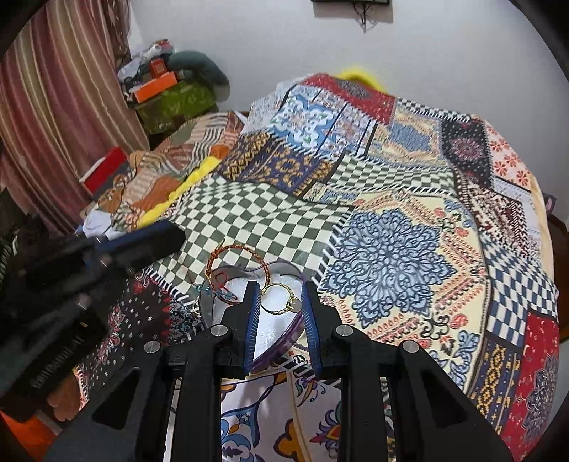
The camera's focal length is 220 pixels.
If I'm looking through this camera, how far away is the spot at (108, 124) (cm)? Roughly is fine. 110 centimeters.
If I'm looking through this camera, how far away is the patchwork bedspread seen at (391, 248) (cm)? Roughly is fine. 20 centimeters.
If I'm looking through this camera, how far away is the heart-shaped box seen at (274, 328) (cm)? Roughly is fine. 17 centimeters.
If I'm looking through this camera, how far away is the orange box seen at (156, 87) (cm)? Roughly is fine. 96 centimeters.
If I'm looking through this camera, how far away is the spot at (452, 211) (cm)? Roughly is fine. 20 centimeters.
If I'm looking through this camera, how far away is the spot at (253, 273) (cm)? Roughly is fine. 20 centimeters.
